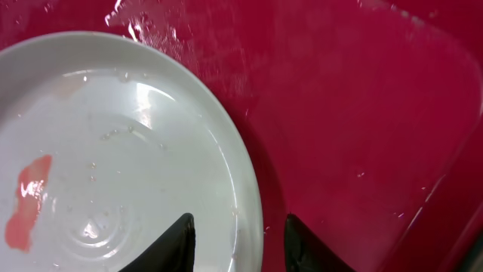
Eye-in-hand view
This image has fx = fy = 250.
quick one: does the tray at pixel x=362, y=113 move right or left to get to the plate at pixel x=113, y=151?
left
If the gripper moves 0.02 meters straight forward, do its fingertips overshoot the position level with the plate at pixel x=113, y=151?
no
